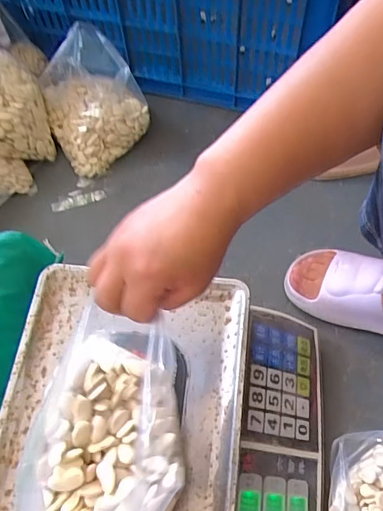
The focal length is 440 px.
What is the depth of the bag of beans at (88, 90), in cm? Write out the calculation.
Endpoints: (67, 33), (132, 148)
Physical size: about 21.1 cm
Apparent size = sqrt((132 - 67)^2 + (148 - 33)^2) = 132 px
Distance = focal length * physical size / apparent size = 440 * 21.1 / 132 = 70.3 cm
